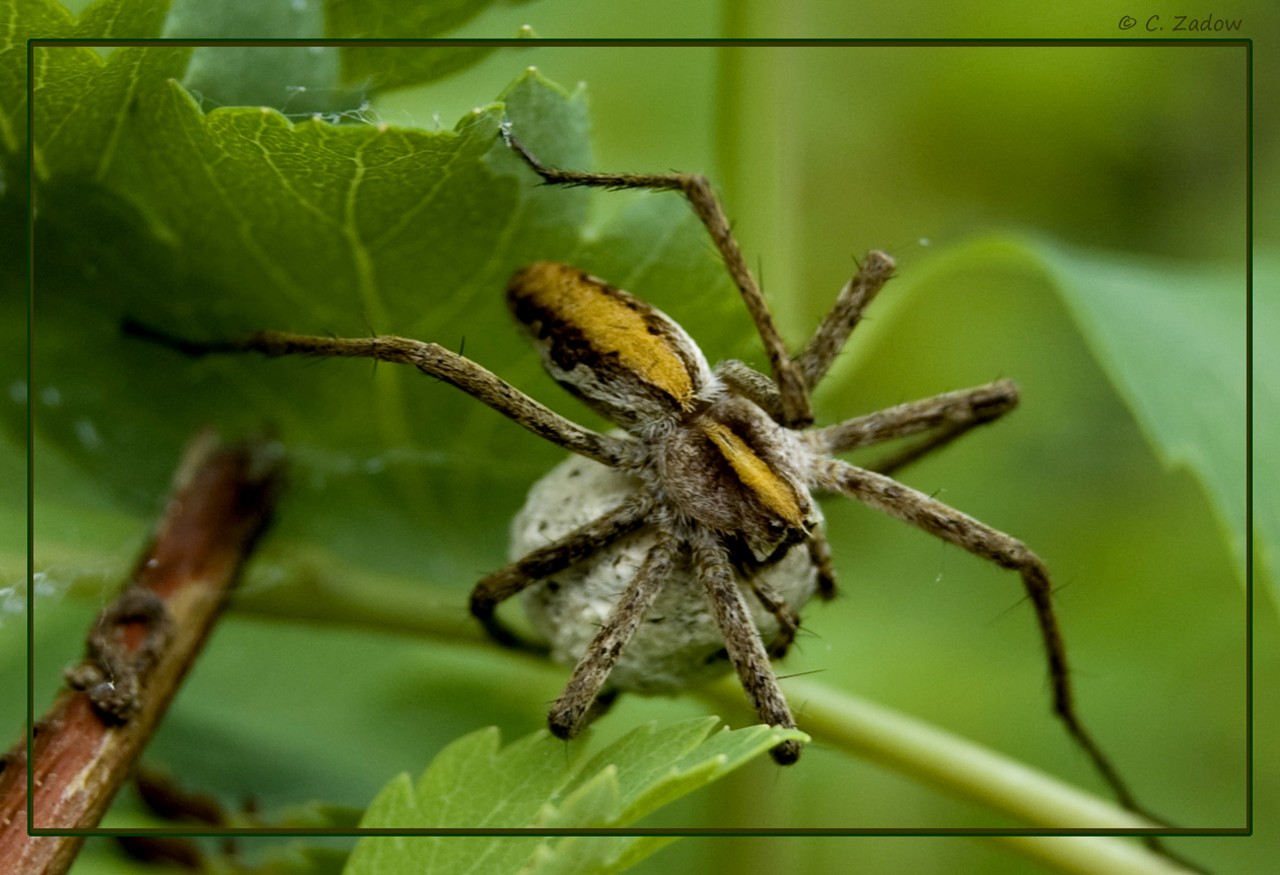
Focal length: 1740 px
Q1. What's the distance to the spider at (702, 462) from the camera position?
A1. It's roughly 2.7 in from the lens.

